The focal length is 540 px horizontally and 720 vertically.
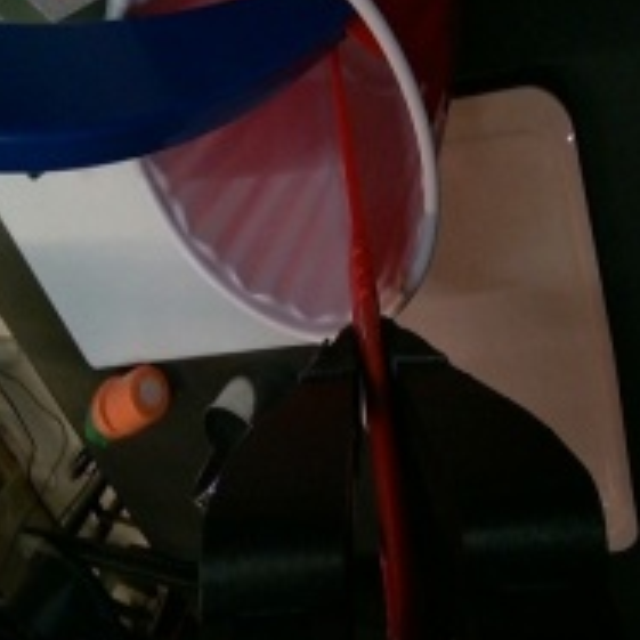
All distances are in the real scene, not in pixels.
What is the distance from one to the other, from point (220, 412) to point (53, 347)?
0.199m

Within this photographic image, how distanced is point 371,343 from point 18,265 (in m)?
0.424

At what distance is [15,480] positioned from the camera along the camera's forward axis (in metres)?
3.734

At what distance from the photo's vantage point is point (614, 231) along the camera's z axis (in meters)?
0.225

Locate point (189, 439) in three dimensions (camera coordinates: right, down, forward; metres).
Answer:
(-0.111, 0.076, 0.468)

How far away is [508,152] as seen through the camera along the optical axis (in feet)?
0.746

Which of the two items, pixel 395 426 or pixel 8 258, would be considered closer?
pixel 395 426

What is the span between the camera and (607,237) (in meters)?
0.228

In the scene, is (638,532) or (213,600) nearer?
(213,600)

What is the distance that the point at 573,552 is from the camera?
7.1 cm

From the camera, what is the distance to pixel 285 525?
0.238 feet

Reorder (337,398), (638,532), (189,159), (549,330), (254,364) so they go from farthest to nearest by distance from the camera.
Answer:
(254,364)
(638,532)
(549,330)
(189,159)
(337,398)

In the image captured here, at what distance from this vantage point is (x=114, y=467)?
562 mm

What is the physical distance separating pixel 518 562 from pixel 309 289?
4.80 inches

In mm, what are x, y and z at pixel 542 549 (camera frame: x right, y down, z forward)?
(30, 23, 71)

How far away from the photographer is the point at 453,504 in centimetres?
7.4

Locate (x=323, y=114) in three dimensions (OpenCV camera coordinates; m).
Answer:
(0.001, -0.058, 0.199)

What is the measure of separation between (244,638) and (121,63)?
79mm

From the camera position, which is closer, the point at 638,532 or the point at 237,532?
the point at 237,532

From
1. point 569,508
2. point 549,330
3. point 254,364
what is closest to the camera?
point 569,508

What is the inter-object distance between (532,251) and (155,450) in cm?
37.8

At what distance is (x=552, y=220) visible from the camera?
23.3 centimetres

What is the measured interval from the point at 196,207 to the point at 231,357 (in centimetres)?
20.1
